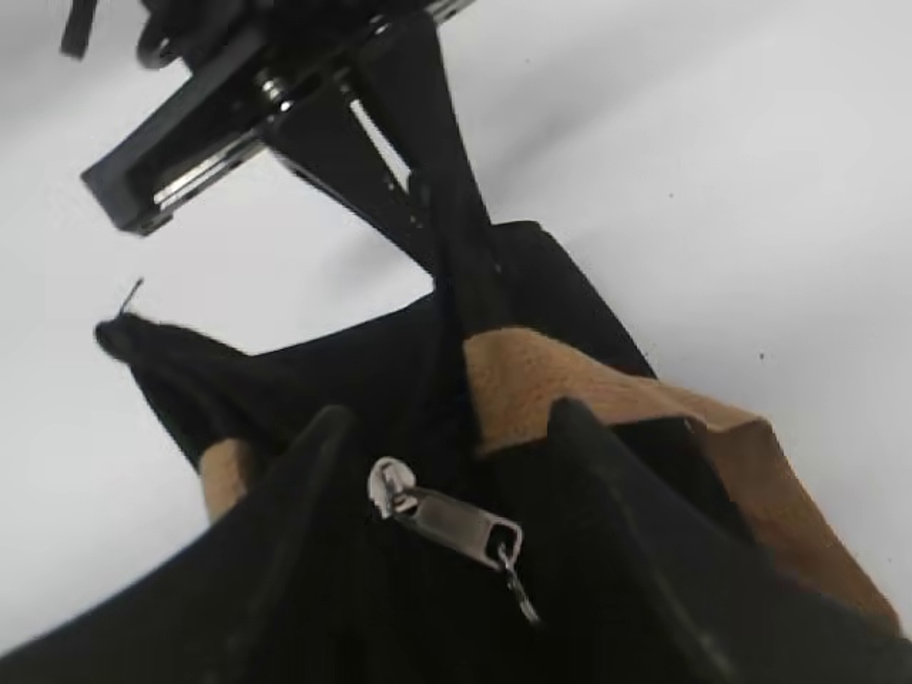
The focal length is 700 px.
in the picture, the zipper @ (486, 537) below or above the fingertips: Below.
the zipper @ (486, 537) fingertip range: 0.014 m.
